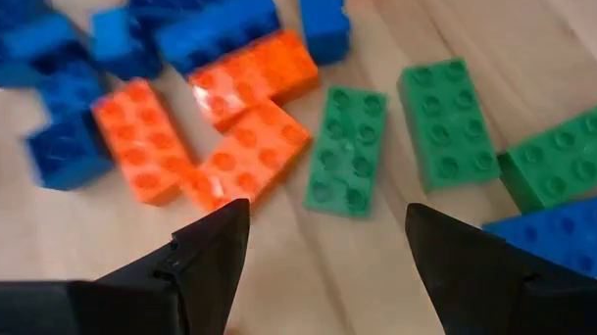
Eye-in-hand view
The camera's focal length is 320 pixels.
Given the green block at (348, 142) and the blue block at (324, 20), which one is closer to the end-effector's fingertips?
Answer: The green block.
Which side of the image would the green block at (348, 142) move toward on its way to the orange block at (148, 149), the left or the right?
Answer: Left.
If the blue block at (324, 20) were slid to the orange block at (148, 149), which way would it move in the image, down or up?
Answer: Down.
